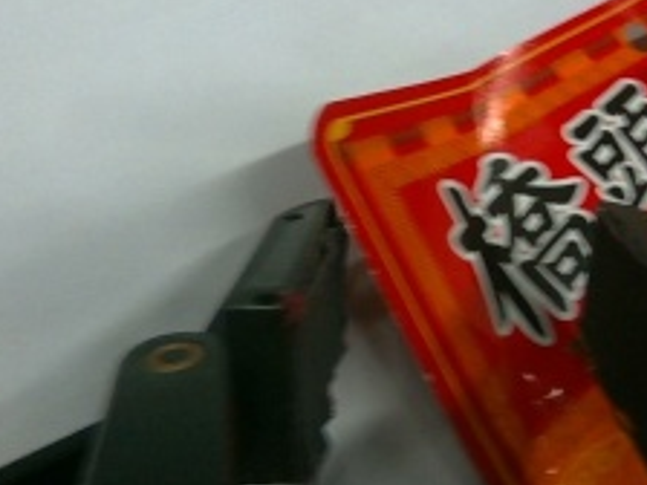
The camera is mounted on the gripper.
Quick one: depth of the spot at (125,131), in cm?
12.3 cm
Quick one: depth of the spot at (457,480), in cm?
10.1 cm
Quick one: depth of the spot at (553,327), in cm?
10.2 cm
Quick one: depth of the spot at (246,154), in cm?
12.4 cm
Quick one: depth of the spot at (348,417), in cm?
10.4 cm
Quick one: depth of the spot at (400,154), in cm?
11.0 cm
